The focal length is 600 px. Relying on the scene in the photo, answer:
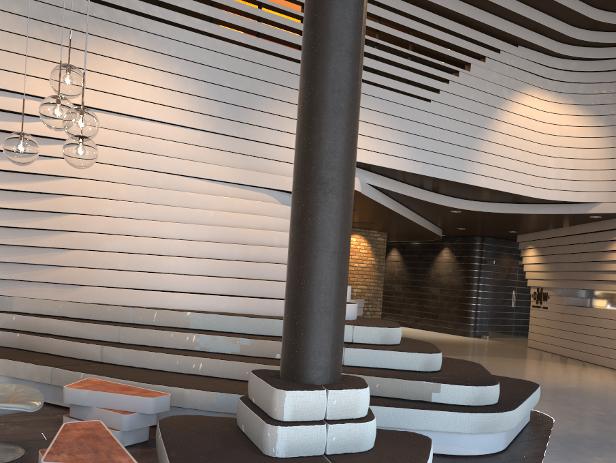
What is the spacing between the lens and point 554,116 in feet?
33.5

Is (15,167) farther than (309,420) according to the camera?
Yes

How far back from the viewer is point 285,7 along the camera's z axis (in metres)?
7.54

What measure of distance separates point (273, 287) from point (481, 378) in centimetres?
223

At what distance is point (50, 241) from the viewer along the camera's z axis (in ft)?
20.3

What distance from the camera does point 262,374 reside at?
3624 millimetres

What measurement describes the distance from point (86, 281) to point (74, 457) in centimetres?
349

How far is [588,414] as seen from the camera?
21.2 feet

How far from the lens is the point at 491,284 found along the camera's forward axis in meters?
15.8

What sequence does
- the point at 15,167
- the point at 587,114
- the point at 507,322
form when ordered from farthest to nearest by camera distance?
the point at 507,322
the point at 587,114
the point at 15,167

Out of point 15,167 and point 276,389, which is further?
point 15,167

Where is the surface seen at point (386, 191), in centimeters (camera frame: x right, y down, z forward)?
(121, -60, 936)

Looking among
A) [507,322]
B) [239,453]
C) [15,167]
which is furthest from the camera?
[507,322]

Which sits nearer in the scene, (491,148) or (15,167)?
(15,167)

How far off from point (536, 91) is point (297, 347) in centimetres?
818

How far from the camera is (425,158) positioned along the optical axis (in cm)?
870

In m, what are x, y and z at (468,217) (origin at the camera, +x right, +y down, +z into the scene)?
(3.21, -0.27, 12.01)

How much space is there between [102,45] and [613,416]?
6.76 m

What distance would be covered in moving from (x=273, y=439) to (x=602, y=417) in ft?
15.9

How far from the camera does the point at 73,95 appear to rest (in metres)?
3.12

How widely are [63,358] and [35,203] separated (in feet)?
5.22

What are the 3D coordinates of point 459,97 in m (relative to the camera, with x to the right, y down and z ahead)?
(2.24, -1.96, 9.09)

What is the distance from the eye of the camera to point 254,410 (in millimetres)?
3412
